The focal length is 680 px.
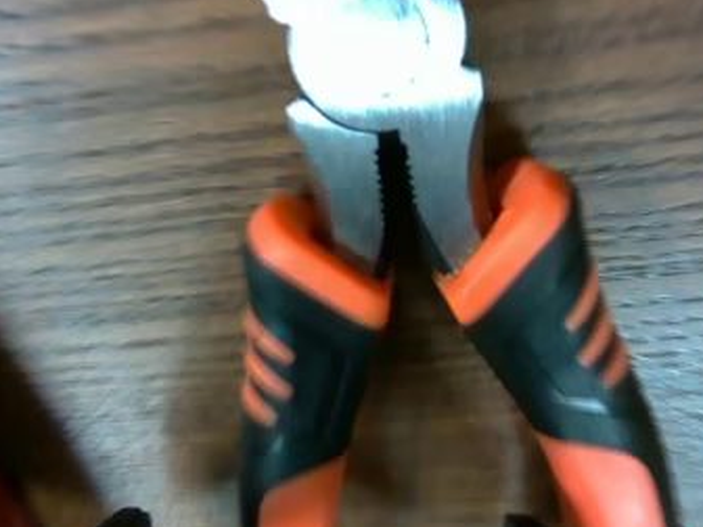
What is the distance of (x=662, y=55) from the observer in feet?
0.253

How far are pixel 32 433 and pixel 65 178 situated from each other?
0.041m

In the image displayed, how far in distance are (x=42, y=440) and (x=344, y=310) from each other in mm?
58

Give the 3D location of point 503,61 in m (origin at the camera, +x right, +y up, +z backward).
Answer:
(0.017, 0.022, -0.077)

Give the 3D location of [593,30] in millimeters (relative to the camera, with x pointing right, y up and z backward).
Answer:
(26, 25, -76)

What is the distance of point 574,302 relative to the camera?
0.069m

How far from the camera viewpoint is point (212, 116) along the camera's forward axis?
0.080 meters

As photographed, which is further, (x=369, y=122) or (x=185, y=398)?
(x=185, y=398)

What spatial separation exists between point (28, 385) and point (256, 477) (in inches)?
1.55

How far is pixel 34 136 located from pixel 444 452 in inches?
2.72

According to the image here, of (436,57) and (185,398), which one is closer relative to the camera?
(436,57)

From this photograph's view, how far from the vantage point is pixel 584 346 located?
0.232 ft

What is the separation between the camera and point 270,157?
0.082 m

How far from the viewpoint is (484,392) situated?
0.307ft

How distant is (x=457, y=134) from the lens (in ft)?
0.214

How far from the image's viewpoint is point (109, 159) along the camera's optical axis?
0.271ft

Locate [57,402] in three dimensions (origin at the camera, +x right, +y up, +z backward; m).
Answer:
(-0.043, -0.020, -0.096)

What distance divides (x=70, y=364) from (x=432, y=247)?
0.183 ft

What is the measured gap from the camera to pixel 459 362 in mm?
92

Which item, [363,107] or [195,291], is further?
[195,291]

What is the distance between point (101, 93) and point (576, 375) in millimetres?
62
